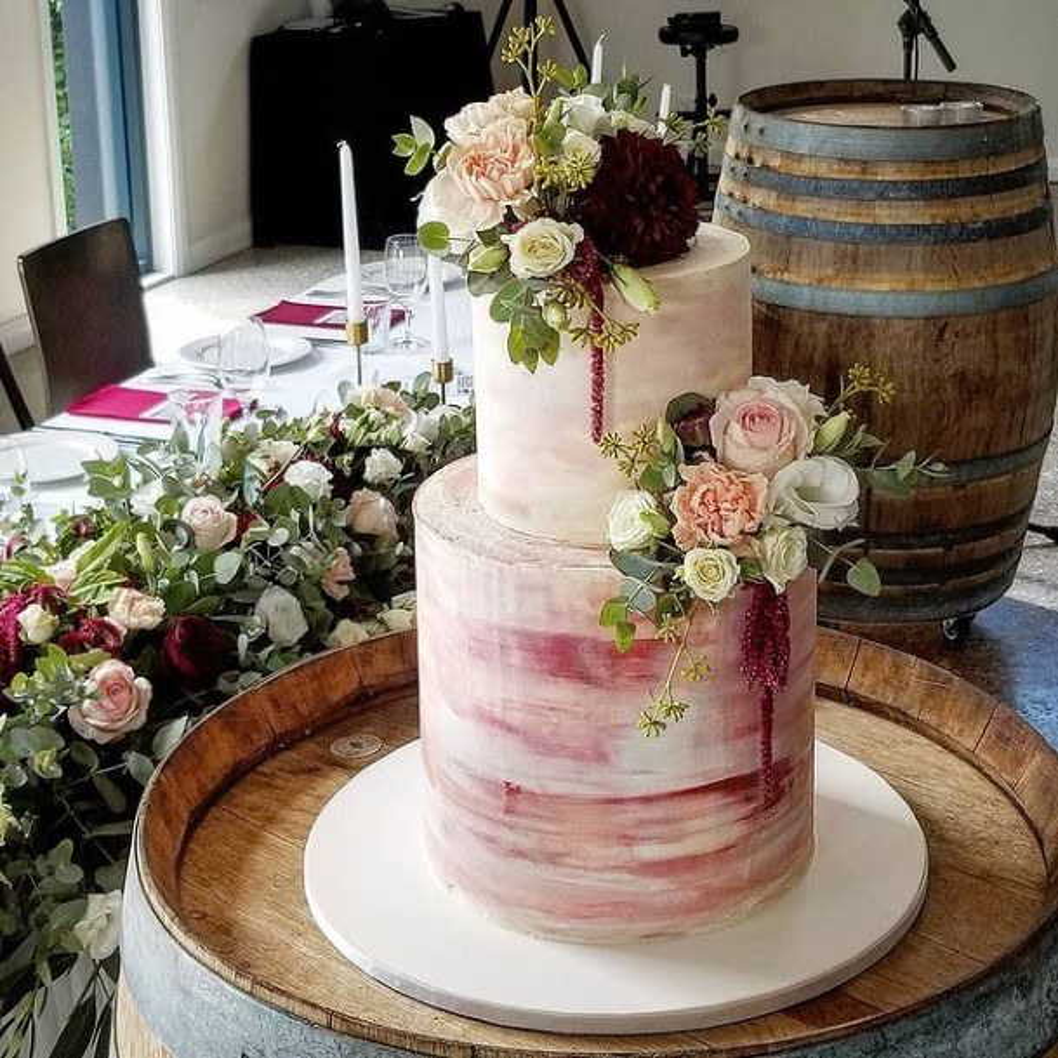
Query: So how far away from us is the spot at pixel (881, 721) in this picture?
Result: I'd estimate 2716 mm.
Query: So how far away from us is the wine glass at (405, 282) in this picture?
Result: I'd estimate 4346 mm.
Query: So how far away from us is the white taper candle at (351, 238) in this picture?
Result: I'd estimate 3529 mm.
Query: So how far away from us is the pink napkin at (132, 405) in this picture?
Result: I'd estimate 4026 mm.
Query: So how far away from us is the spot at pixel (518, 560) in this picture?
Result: I'd estimate 2380 mm.
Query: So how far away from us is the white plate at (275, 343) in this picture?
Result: I'd estimate 4291 mm.
